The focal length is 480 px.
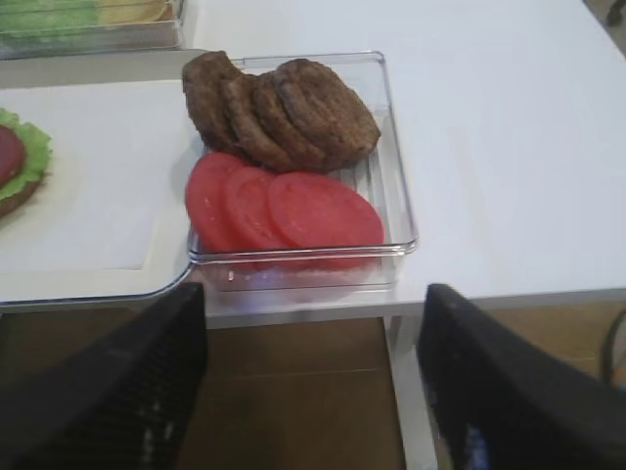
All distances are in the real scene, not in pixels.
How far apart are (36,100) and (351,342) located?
0.859 metres

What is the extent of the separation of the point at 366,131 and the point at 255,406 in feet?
2.790

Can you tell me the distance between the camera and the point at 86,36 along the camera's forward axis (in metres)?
0.429

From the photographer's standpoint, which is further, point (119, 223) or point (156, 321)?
point (119, 223)

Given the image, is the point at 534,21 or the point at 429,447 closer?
the point at 534,21

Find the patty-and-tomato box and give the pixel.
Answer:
[395,195]

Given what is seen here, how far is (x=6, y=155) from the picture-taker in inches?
13.57

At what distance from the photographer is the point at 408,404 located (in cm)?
99.3

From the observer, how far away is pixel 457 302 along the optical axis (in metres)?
0.105

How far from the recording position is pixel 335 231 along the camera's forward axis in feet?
0.981

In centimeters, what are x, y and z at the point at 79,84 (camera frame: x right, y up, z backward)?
(-21.7, 12.5, -44.2)

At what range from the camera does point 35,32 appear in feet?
1.397

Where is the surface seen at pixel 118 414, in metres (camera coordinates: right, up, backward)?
(-0.030, -0.029, -0.072)

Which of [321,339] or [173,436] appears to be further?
[321,339]

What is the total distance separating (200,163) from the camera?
0.969 feet

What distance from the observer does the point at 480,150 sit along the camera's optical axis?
1.255 feet

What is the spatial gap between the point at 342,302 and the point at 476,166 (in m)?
0.159

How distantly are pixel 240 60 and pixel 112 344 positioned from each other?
32.8 cm
